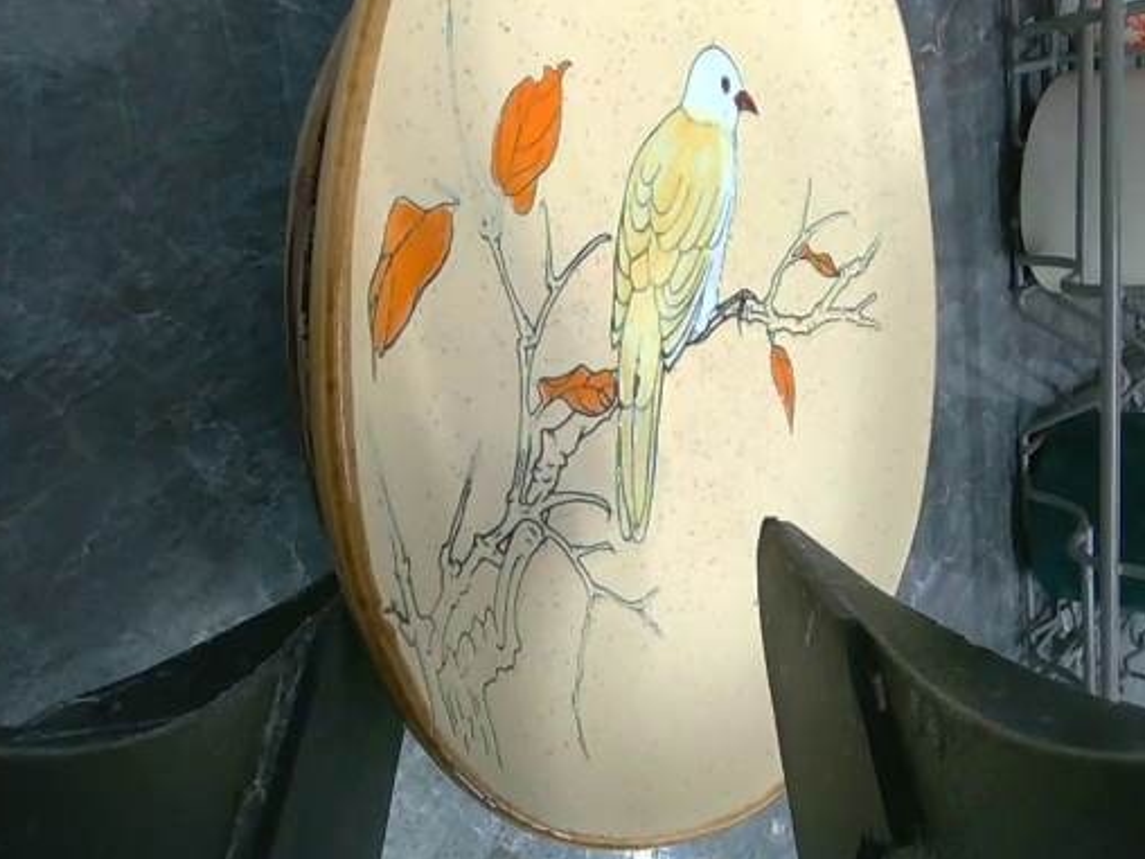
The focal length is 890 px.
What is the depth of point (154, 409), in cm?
14.2
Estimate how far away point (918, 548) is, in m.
0.331
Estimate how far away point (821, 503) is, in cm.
22.6
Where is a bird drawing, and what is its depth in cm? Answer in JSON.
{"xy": [679, 204], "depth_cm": 18.7}
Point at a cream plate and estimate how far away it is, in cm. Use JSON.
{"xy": [623, 289], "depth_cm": 17.7}
